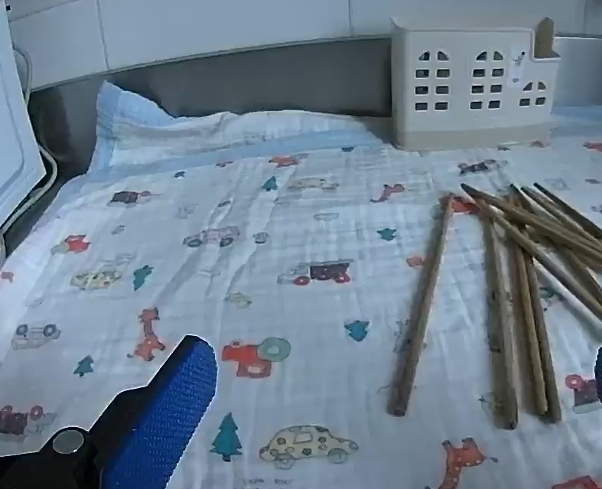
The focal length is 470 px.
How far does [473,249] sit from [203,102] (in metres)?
0.39

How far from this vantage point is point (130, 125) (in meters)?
0.56

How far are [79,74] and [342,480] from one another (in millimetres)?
594

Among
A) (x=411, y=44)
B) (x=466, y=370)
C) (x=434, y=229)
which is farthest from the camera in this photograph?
(x=411, y=44)

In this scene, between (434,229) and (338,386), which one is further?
(434,229)

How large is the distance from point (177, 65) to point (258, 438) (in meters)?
0.47

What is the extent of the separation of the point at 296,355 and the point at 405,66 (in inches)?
12.53

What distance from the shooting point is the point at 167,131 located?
22.15 inches

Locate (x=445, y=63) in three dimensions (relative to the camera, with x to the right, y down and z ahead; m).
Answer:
(0.144, -0.187, 0.445)

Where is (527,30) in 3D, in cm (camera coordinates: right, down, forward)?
(22.8, -22.4, 41.2)

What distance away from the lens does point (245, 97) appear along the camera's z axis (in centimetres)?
57.5

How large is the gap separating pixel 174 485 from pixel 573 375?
23.8cm

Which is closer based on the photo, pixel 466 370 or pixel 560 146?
pixel 466 370

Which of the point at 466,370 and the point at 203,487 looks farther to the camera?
the point at 466,370

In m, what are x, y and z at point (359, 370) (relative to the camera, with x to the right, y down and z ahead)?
(0.033, 0.077, 0.279)

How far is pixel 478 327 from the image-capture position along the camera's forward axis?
29.0 centimetres

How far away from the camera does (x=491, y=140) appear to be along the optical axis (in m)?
0.50

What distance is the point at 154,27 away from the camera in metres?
0.54

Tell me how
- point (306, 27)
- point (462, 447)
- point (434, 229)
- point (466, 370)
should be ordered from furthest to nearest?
point (306, 27)
point (434, 229)
point (466, 370)
point (462, 447)

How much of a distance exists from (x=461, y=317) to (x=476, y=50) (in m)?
0.29

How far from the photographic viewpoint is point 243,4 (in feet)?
1.72

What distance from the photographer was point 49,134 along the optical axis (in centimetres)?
60.6

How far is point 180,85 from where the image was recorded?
0.57 m
